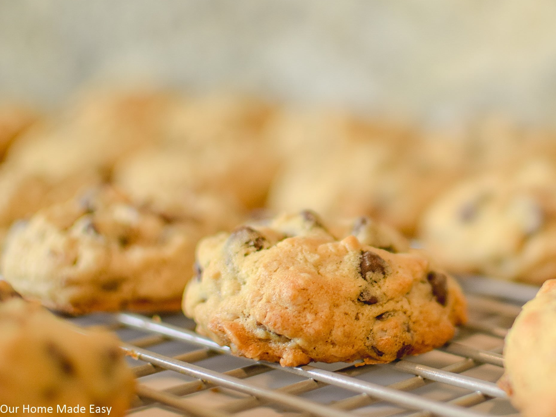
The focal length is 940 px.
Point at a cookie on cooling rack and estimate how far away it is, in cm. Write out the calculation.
Pixel: (318, 294)
Opposite edges: (191, 282), (465, 314)
Span in pixels = sqrt((465 - 191)^2 + (314 - 282)^2) = 276 px
Real span ≈ 6.3 cm
Depth = focal length * real span / span in pixels = 940 * 6.3 / 276 = 21.5 cm
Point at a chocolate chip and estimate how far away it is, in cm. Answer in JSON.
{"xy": [246, 240], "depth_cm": 22.3}
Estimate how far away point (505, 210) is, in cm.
27.3
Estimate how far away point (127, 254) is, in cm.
24.7
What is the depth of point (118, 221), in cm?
25.5
